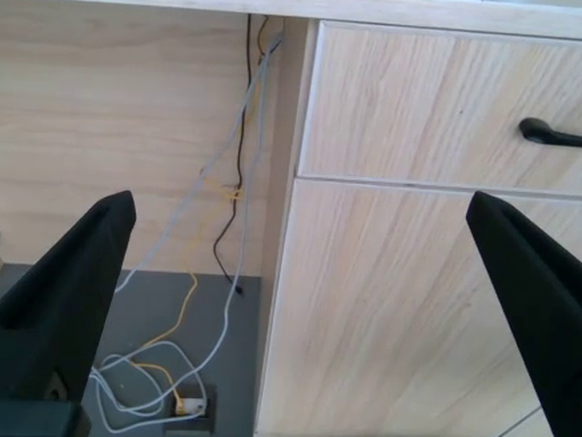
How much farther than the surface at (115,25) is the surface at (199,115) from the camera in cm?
12 centimeters
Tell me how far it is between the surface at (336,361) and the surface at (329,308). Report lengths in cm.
13 centimeters
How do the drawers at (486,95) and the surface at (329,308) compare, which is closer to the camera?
the drawers at (486,95)
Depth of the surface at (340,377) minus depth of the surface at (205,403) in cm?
-39 centimeters
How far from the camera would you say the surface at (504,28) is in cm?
29 centimeters
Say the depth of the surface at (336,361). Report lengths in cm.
61 centimeters
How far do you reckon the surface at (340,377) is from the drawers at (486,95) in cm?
46 centimeters
